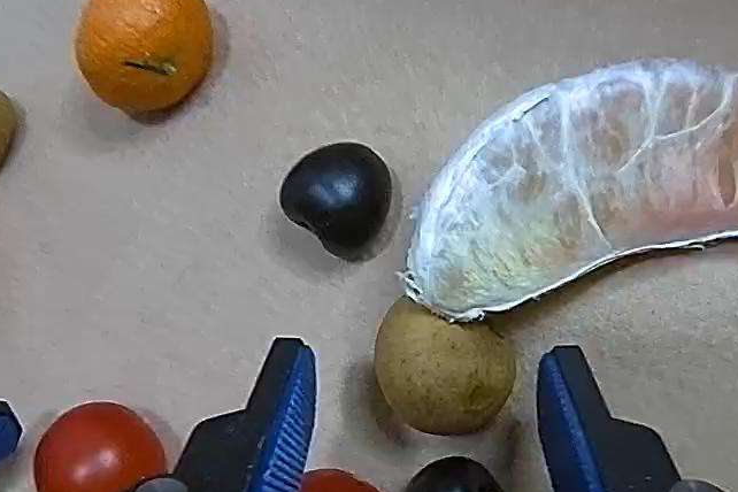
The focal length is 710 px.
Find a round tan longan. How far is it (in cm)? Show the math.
Location: (445, 384)
Endpoints: (375, 352), (510, 397)
Size in pixels = √((510 - 375)² + (397 - 352)²) = 142 px
Real size ≈ 2.7 cm
Distance = focal length × real size / size in pixels = 710 × 2.7 / 142 = 13.5 cm
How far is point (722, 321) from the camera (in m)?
0.137
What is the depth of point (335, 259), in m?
0.160
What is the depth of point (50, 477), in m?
0.132
